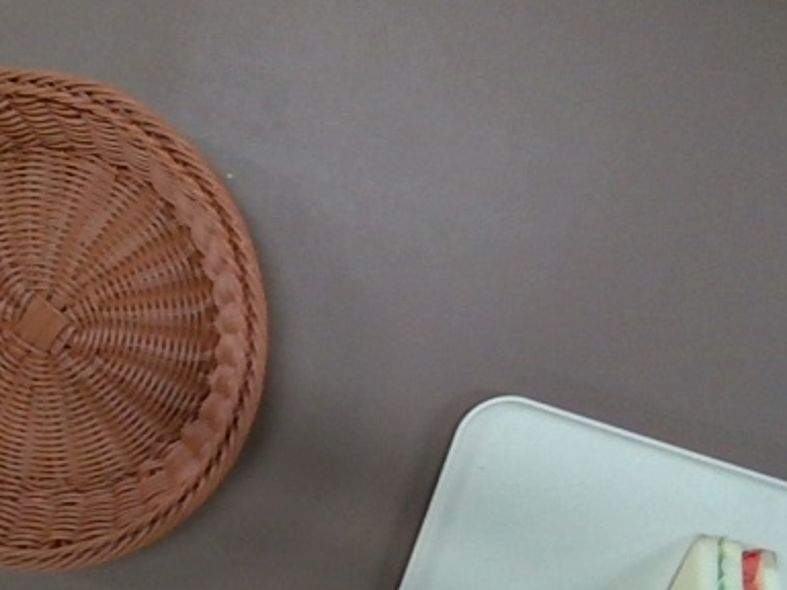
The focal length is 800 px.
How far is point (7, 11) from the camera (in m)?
0.489
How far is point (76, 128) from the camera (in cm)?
46.3
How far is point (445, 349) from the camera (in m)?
0.497
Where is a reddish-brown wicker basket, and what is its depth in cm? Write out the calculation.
Location: (31, 298)
Edges: (28, 72), (28, 566)
Apparent span = 566 - 72 = 494 px
Actual span ≈ 29.0 cm
Distance from the camera = focal length * actual span / apparent span = 800 * 29.0 / 494 = 47.0 cm
